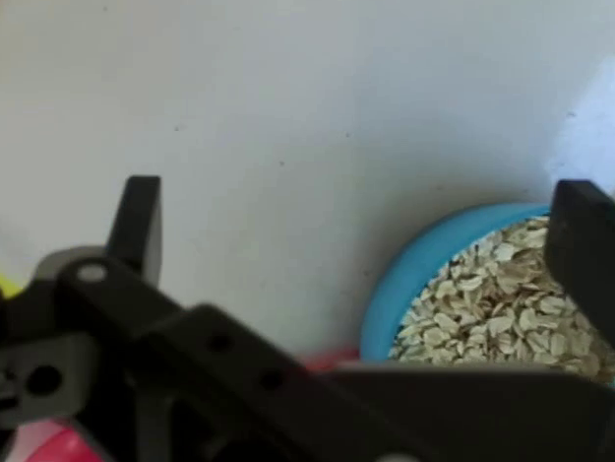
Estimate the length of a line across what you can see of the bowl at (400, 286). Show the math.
Actual size ≈ 6.4 cm
Opposite edges: (361, 335), (506, 204)
Size in the image = √((506 − 361)² + (335 − 204)²) = 195 px
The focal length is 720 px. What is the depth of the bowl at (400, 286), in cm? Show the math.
Distance = focal length × actual size / size in the image = 720 × 6.4 / 195 = 23.6 cm
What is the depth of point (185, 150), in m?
0.256
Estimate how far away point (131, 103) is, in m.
0.252
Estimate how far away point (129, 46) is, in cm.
24.8
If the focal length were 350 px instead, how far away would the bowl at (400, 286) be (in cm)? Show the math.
Distance = focal length × actual size / size in the image = 350 × 6.4 / 195 = 11.5 cm
